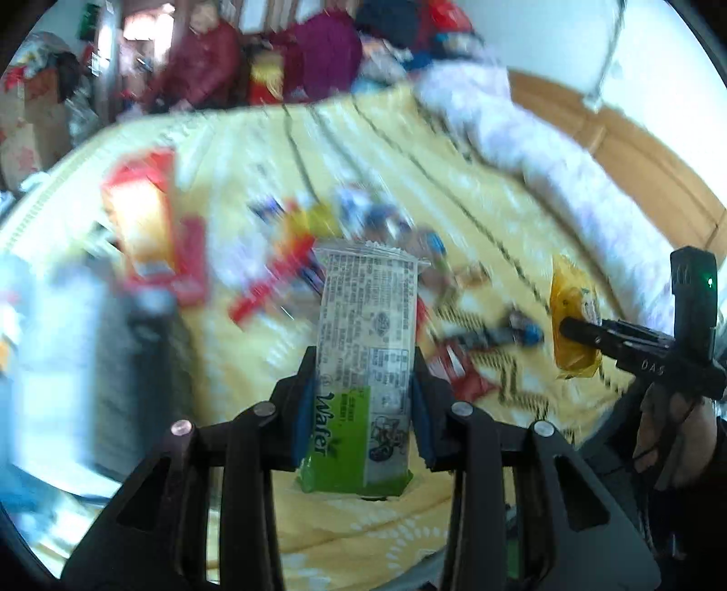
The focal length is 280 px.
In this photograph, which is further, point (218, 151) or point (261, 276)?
point (218, 151)

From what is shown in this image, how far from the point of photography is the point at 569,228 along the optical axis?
1.805ft

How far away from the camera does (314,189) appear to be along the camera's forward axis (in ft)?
1.682

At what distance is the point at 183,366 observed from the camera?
195mm

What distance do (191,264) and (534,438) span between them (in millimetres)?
367

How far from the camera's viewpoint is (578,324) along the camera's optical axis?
182 millimetres

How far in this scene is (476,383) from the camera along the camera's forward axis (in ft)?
0.921

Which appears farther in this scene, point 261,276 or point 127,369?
point 261,276

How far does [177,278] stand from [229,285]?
0.068m

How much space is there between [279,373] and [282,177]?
41.5 centimetres

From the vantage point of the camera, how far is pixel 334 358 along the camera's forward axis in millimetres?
100

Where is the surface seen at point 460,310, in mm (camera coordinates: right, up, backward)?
(141, -28, -369)

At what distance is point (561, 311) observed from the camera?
20.7cm

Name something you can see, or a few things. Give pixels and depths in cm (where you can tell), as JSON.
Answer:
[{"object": "orange box", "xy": [141, 218], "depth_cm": 21.3}, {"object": "wooden headboard", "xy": [636, 150]}, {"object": "white quilt", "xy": [523, 137], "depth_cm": 66.3}, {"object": "yellow bedspread", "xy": [409, 159], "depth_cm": 72.6}]

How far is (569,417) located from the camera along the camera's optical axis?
0.855 feet

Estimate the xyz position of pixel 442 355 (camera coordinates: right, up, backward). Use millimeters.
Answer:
(93, -73, -298)

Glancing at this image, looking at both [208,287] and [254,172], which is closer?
[208,287]

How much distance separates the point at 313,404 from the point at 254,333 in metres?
0.207
